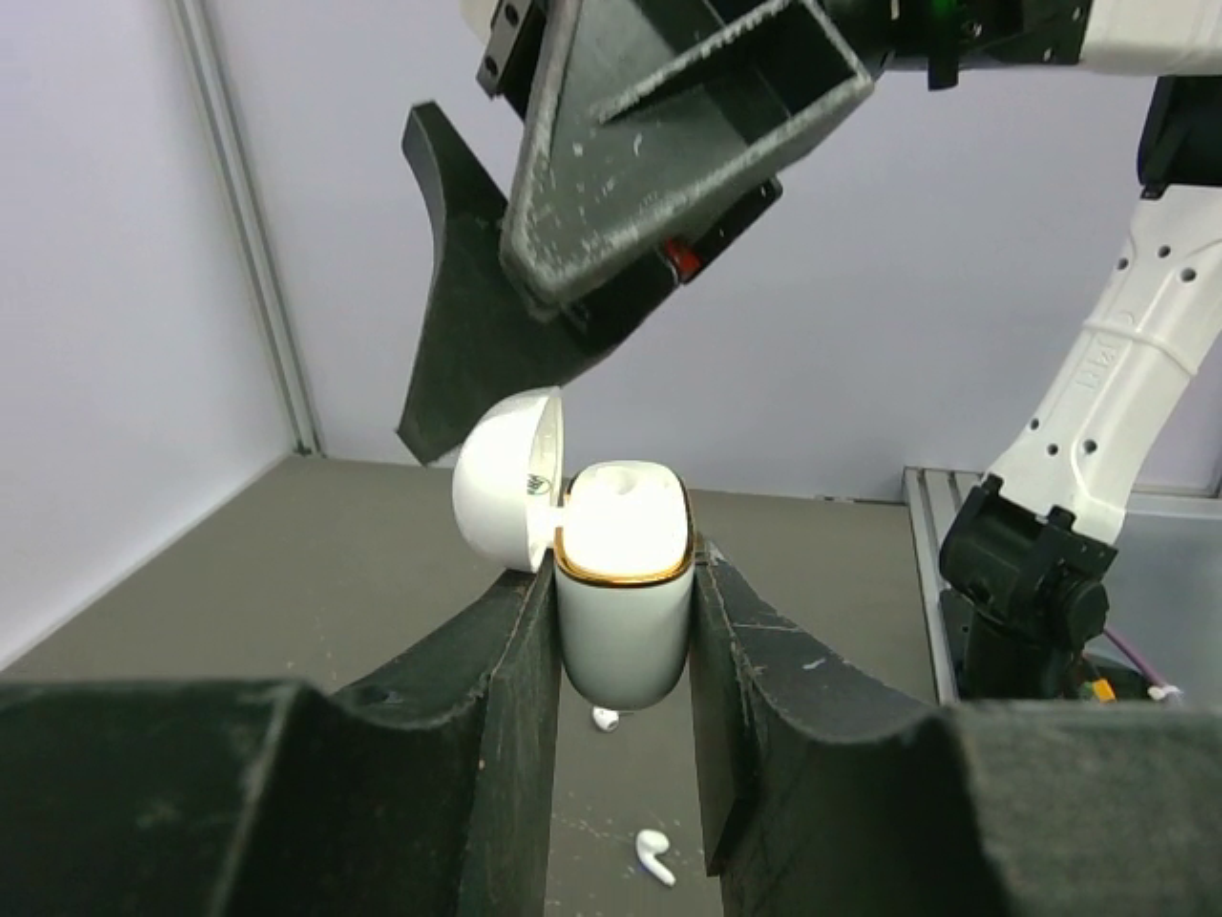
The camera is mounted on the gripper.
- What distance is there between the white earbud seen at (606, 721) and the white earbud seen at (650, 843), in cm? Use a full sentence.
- The real-world distance between the white earbud seen at (606, 721) and the white earbud seen at (650, 843) is approximately 9.7 centimetres.
